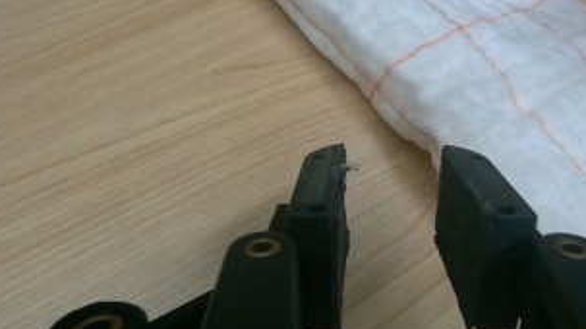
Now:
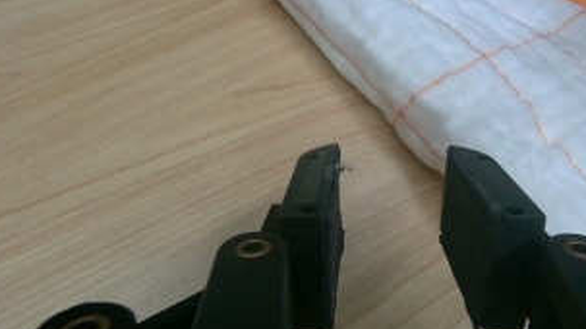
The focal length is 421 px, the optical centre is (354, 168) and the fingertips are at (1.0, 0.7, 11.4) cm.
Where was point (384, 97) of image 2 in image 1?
[360, 71]
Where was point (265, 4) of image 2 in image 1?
out of view
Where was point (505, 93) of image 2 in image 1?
[480, 64]
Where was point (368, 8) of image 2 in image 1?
out of view
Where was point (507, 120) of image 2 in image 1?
[481, 90]
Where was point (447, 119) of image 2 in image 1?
[421, 89]
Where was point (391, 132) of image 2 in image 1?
[369, 107]
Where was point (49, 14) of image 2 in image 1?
out of view
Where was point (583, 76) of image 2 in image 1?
[559, 47]
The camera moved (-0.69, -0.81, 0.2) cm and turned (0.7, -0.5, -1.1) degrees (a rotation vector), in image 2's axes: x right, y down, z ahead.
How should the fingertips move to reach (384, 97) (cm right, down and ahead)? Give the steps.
Same point in image 1: (360, 71)
Lens distortion: small
With the camera's turn undone = (360, 71) rotated by (-0.7, 0.5, 1.1) degrees = (365, 77)
Disparity in y = 77 − 97 = -20 px
Pixels from centre = 77 − 168 = -91 px
Depth = (focal length × move down − pixels from centre × move ahead) ÷ disparity = (421 × (-0.81) − (-91) × 0.2) ÷ (-20) = (-341.01 − (-18.2)) ÷ (-20) = -322.81 ÷ (-20) = 16.1 cm
Right of the camera = (x − centre x) × depth ÷ focal length = (384 − 354) × 16.1 ÷ 421 = 1.1 cm
Down from the camera = (y − centre y) × depth ÷ focal length = (97 − 168) × 16.1 ÷ 421 = -2.7 cm
From the fingertips = (right, down, depth) − fingertips = (1.1, -2.7, 16.1) − (1.0, 0.7, 11.4) = (0.1, -3.4, 4.7) cm
Between the fingers? no
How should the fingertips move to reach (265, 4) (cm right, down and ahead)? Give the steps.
Same point in image 1: out of view, so can't triangulate
Depth by eye ≈ 20.0 cm
Right of the camera = (x − centre x) × depth ÷ focal length = (265 − 354) × 20.0 ÷ 421 = -4.2 cm
Down from the camera = (y − centre y) × depth ÷ focal length = (4 − 168) × 20.0 ÷ 421 = -7.8 cm
From the fingertips = (right, down, depth) − fingertips = (-4.2, -7.8, 20.0) − (1.0, 0.7, 11.4) = (-5.2, -8.5, 8.6) cm
Between the fingers? no
